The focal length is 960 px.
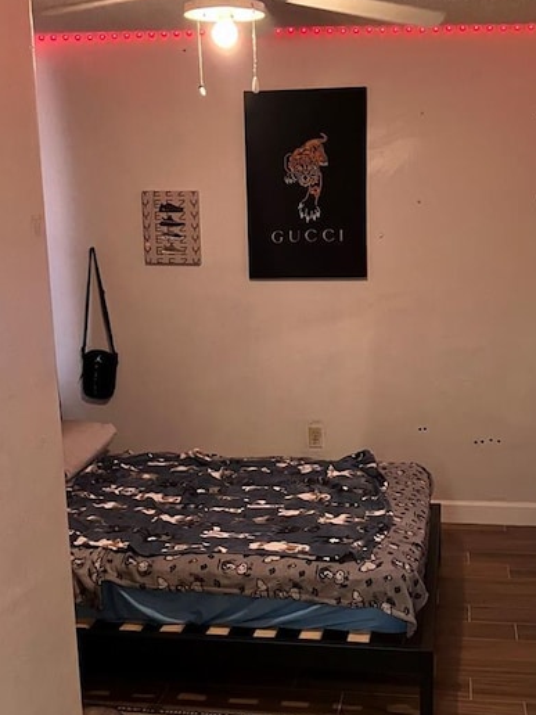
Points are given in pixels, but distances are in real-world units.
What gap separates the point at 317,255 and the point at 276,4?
4.21ft

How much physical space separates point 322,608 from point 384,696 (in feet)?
1.43

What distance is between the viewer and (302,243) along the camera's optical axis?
4.96m

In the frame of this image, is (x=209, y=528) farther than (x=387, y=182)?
No

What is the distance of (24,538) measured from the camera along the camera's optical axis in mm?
1638

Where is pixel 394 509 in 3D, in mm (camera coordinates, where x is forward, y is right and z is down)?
(3838, 511, 615)

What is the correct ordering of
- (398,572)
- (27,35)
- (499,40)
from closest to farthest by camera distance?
(27,35)
(398,572)
(499,40)

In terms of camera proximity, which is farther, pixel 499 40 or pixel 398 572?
pixel 499 40

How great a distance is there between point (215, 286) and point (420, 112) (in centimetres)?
136

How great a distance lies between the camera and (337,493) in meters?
4.07

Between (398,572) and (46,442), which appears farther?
(398,572)

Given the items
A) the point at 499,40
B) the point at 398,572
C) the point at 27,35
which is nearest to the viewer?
the point at 27,35

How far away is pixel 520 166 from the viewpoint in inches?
187

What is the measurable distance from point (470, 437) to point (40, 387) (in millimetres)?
3584

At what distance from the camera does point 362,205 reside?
4.89 metres

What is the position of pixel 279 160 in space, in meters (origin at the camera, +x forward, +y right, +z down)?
(4.90, 0.06, -1.00)

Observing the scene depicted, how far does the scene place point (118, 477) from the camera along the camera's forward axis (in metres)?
4.41

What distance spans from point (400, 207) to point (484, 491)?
1.54m

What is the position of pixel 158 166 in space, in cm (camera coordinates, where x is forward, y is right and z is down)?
(505, -57, -99)

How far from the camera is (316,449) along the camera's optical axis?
5.09 meters

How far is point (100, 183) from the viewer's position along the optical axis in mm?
5115

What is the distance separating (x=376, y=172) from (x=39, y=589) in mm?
3570

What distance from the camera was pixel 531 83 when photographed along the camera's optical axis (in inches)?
185
